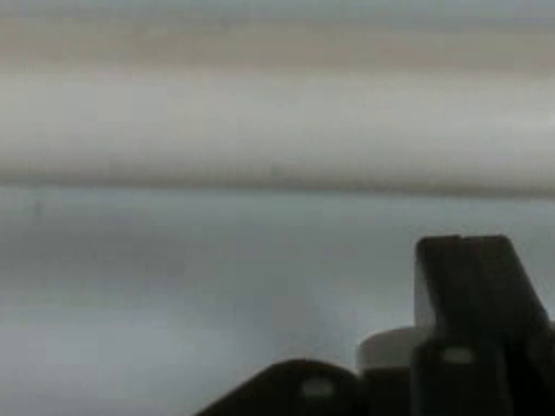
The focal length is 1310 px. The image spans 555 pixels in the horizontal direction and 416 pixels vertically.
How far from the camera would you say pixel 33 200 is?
9.41 inches

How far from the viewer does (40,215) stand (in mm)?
237

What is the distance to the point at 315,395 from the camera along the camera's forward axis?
14.1 cm

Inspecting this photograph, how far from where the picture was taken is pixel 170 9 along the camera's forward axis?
0.261 metres

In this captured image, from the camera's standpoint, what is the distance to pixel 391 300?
233mm

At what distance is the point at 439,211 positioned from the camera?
24.0cm

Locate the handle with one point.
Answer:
(228,118)

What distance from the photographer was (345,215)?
23.9 centimetres
